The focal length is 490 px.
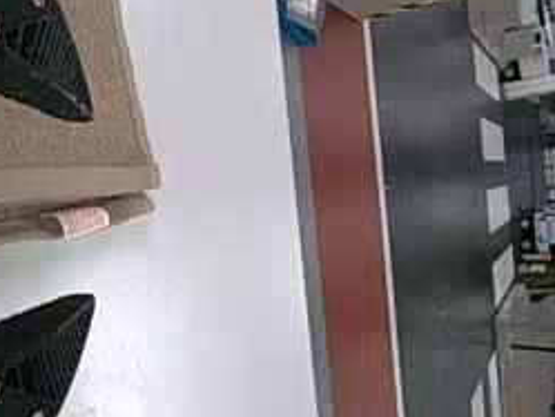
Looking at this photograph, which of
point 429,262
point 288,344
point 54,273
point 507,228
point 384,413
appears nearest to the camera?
point 54,273

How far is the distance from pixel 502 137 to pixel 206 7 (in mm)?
7900

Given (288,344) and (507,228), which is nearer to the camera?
(288,344)

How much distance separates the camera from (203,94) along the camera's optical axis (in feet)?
1.242

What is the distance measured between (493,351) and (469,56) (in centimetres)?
348.2

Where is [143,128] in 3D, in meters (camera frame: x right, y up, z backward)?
(-0.089, 0.054, -0.321)

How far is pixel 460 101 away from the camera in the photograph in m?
5.139

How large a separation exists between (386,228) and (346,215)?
500 millimetres

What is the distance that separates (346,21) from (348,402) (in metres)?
2.143

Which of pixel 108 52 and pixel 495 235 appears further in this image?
pixel 495 235

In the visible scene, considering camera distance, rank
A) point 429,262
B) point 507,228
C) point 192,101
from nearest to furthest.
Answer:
1. point 192,101
2. point 429,262
3. point 507,228

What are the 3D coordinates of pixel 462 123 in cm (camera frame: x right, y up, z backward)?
(198.0, 90.9, -520.1)

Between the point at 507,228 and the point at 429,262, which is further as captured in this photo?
the point at 507,228

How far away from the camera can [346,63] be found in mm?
2777

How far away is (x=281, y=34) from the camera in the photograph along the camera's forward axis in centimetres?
211.6

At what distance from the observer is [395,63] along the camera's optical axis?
3460 mm

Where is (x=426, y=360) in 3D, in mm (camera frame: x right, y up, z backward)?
(1116, -1136, -3640)

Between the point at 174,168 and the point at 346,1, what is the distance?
2389mm

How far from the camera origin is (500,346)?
5.887 metres

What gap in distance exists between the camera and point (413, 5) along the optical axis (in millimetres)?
2627

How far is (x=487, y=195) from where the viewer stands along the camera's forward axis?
6.042 m

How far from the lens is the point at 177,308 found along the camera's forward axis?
0.344 metres

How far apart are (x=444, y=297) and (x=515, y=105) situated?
6345 mm
